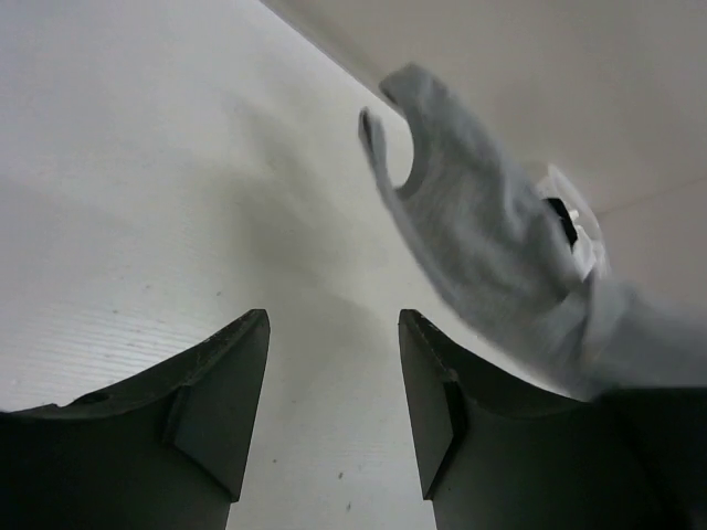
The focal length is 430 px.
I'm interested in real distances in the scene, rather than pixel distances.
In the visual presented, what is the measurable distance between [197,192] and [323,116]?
217mm

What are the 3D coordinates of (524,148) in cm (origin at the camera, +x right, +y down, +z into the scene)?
(31.4, -21.6, 75.2)

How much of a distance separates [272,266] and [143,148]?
142mm

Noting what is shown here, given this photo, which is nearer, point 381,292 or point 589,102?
point 381,292

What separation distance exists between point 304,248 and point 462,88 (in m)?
0.393

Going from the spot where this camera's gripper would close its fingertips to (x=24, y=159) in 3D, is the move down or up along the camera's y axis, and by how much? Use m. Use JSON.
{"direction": "up", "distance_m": 0.089}

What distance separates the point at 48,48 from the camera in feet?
1.006

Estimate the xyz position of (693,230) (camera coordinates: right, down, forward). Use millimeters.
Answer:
(630, -74, 771)

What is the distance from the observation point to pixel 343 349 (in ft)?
1.379

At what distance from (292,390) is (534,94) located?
56.5cm

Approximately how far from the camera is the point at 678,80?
60.3 cm

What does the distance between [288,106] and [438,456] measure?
1.480 ft

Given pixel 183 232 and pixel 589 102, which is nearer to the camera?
pixel 183 232

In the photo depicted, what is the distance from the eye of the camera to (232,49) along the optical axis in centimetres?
43.9

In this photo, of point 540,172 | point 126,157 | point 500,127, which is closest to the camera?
point 126,157

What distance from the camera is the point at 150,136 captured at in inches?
13.52

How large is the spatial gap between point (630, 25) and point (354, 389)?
0.559m

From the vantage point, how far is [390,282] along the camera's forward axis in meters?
0.506

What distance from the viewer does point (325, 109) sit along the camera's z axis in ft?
1.708

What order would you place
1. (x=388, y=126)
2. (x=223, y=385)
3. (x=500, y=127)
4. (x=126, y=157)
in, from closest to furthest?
(x=223, y=385) < (x=126, y=157) < (x=388, y=126) < (x=500, y=127)

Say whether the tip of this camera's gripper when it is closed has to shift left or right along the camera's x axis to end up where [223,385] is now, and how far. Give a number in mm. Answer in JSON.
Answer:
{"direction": "left", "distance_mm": 24}

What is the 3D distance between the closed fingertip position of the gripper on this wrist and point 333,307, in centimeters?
27.9

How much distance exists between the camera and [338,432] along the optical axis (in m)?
0.385

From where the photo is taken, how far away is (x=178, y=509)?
0.077 metres

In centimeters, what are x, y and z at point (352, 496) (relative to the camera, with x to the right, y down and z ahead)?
(0.7, 19.7, 37.5)

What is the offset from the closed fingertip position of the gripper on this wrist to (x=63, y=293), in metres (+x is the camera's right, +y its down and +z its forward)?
(-0.171, -0.003, 0.117)
